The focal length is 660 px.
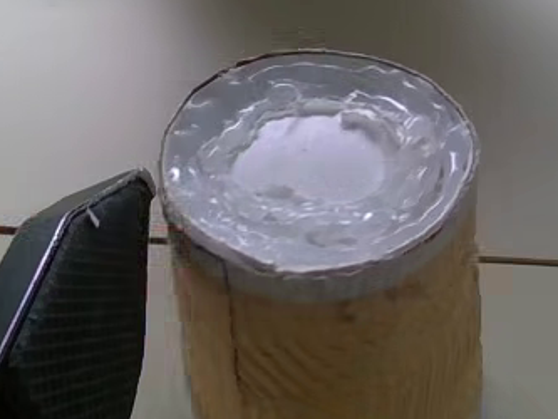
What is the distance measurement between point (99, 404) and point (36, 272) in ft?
0.06

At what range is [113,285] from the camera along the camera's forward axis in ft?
0.29

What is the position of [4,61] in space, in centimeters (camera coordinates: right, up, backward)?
(-11.7, 6.3, -27.6)

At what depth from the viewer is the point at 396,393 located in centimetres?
9.8

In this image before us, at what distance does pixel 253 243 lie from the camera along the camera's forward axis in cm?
8.6

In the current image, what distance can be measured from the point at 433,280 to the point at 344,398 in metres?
0.02

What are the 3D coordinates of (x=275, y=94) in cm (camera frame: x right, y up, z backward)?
(-0.1, 1.8, -10.4)

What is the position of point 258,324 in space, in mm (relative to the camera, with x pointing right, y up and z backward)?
(-3, -15, -91)

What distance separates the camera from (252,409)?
0.338ft

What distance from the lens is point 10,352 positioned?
64mm

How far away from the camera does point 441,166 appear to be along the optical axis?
9.1cm

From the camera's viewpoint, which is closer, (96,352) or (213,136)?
(96,352)

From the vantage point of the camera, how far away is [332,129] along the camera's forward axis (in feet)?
0.33

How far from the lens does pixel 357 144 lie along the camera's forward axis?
0.10 meters

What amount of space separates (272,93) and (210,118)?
0.036 ft

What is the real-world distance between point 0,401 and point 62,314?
0.01 meters

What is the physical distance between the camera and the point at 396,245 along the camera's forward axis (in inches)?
3.29

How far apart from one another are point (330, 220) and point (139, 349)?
0.03m

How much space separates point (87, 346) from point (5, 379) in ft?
0.05
